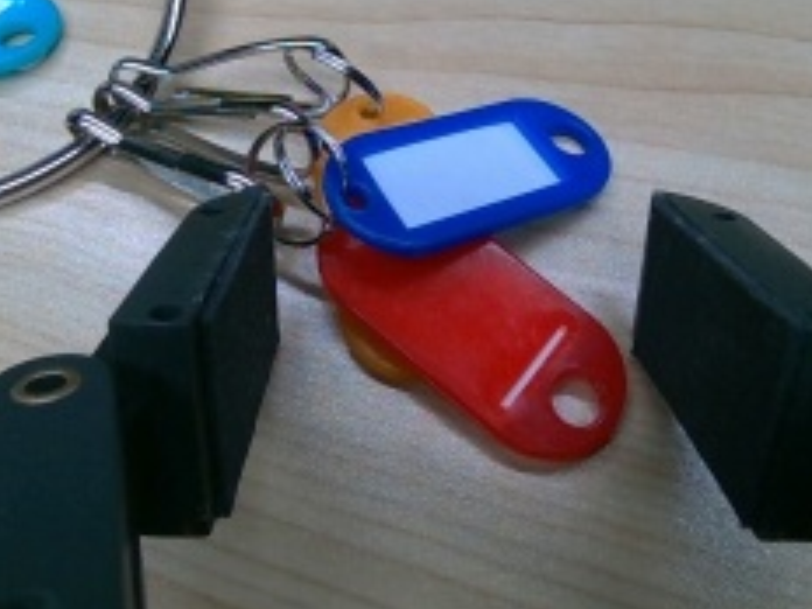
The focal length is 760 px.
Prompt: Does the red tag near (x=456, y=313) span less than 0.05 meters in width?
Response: yes

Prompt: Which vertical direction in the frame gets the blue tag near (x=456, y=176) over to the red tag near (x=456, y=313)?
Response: down

